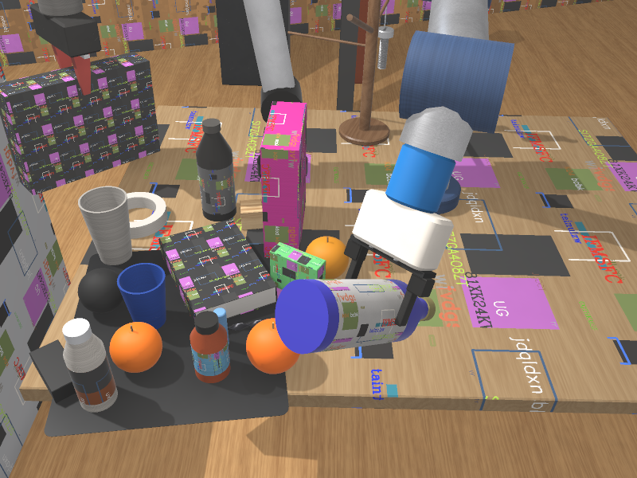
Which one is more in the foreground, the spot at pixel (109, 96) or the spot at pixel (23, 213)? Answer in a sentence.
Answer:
The spot at pixel (109, 96) is the nearer one.
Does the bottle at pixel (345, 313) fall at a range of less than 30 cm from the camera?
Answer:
No.
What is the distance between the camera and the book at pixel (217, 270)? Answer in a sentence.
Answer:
The depth is 91.9 cm.
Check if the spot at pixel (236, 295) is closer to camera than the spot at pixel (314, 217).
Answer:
Yes.
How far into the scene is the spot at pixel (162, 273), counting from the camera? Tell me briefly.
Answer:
83.7 cm.
